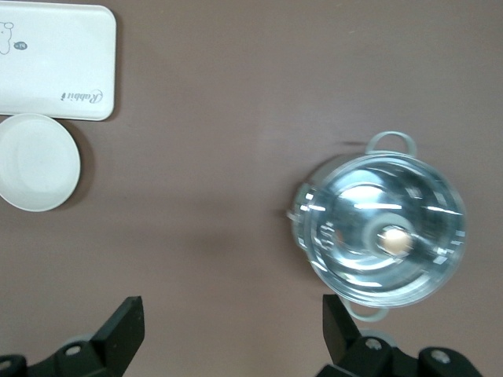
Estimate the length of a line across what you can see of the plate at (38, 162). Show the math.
Real size ≈ 19.5 cm
Edges: (40, 115), (40, 211)
Size in the image = 211 - 115 = 96 px
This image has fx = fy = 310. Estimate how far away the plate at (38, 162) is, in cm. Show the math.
Distance = focal length × real size / size in the image = 310 × 19.5 / 96 = 63.0 cm
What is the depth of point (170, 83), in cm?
60.2
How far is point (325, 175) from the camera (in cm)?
49.5
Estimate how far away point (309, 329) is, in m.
0.623
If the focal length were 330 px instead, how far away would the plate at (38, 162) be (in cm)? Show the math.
Distance = focal length × real size / size in the image = 330 × 19.5 / 96 = 67.0 cm
